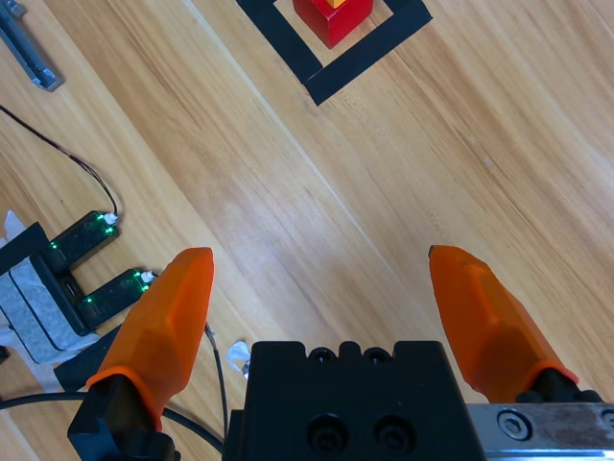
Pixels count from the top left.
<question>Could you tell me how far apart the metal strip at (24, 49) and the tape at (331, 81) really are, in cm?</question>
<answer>22.9 centimeters</answer>
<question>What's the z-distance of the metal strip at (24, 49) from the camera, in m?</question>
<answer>0.276 meters</answer>
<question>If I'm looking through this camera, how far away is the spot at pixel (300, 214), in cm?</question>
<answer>27.7 centimeters</answer>
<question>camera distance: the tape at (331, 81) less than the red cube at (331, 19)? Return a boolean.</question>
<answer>false</answer>
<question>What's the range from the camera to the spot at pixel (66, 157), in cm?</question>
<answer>29.1 centimeters</answer>
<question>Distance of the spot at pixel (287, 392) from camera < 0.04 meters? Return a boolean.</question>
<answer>false</answer>
